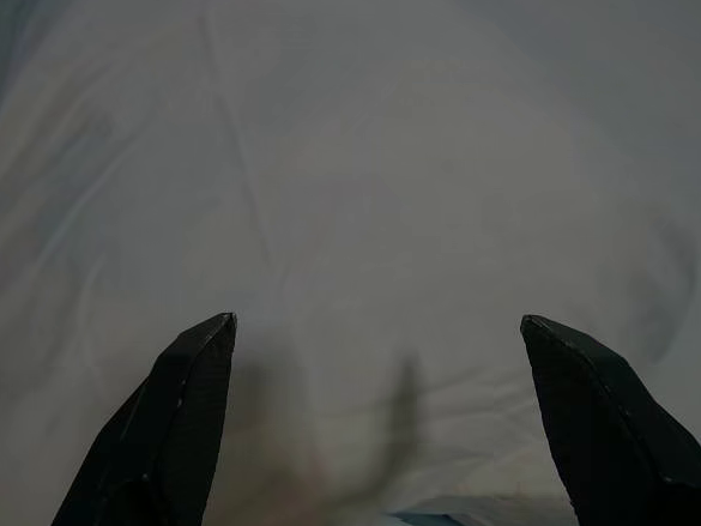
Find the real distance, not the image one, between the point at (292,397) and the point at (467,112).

188 millimetres.

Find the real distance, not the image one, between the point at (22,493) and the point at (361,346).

140 millimetres.

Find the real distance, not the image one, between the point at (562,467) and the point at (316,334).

122 millimetres.

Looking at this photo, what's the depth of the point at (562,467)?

93 millimetres.

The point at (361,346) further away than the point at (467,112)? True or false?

False.

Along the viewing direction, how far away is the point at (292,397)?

191 millimetres.

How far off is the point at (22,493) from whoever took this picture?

181 millimetres.

